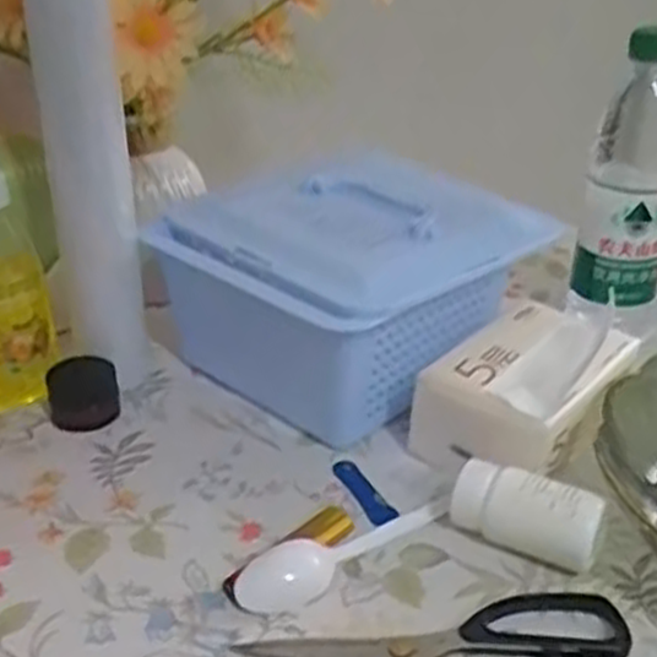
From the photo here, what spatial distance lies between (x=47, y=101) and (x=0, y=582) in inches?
10.65

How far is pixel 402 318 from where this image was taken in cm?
55.5

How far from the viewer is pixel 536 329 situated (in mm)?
586

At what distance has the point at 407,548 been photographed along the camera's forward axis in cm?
51.2

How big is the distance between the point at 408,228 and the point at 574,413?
162mm

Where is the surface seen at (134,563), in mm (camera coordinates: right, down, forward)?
(-103, 125, 500)

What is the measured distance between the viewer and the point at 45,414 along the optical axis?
2.025 feet

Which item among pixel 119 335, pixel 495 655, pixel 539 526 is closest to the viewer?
pixel 495 655

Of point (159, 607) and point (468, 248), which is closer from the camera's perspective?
point (159, 607)

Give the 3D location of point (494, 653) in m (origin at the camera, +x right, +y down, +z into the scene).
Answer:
(0.079, 0.154, 0.444)

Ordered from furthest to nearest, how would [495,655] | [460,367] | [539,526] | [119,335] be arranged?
[119,335] > [460,367] > [539,526] > [495,655]

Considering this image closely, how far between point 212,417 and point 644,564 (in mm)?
279

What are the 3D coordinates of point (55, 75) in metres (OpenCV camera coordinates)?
(-0.153, -0.142, 0.527)

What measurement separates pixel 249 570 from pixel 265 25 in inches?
15.14

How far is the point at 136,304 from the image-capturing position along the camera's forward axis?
66.0 centimetres

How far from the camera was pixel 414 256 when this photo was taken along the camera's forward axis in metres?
0.583

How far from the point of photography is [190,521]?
1.741ft

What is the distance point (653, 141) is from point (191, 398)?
356 millimetres

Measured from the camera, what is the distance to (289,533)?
19.96 inches

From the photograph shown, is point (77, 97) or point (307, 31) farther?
point (307, 31)

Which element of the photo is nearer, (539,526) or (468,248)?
(539,526)

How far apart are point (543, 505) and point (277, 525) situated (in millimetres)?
148

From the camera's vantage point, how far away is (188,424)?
610 mm
